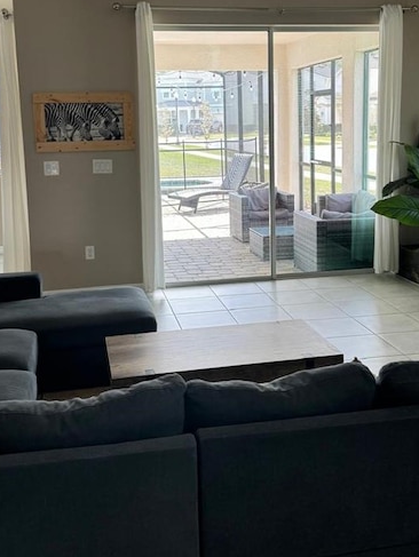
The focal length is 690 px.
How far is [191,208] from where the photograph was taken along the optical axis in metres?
6.37

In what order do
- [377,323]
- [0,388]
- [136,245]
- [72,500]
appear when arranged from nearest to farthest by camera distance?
[72,500]
[0,388]
[377,323]
[136,245]

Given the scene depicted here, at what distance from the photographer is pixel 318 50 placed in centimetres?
623

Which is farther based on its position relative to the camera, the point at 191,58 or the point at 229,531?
the point at 191,58

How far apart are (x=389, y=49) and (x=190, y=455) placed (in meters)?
5.21

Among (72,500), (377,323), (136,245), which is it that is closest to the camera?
(72,500)

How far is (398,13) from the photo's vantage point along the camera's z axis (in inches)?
238

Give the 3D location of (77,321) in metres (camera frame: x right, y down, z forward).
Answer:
(-0.73, 0.24, 3.89)

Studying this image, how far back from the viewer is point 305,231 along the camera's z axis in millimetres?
6652

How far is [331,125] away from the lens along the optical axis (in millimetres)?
6408

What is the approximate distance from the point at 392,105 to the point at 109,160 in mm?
2630

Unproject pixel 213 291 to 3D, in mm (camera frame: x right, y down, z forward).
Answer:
(38, 107, 6252)

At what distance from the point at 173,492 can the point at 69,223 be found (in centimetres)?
442

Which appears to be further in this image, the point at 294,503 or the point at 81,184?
the point at 81,184

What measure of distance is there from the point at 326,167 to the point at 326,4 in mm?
1505

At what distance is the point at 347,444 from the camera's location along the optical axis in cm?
198

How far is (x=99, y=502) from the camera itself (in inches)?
73.5

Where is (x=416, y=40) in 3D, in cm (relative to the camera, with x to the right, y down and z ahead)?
(192, -221, 620)

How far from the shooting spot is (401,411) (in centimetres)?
204

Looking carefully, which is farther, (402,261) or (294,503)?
(402,261)

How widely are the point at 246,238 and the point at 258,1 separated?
86.4 inches

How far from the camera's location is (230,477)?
1943 mm

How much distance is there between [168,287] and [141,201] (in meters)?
0.83
